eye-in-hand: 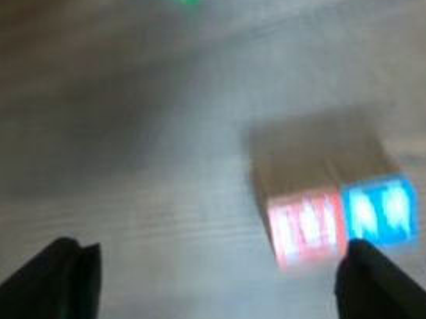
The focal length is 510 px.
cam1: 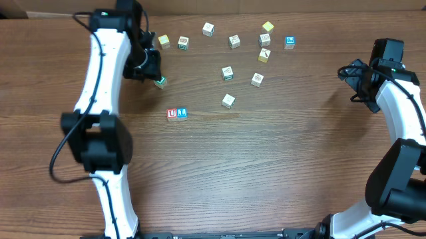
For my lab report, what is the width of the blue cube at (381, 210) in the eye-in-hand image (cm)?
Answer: 2.9 centimetres
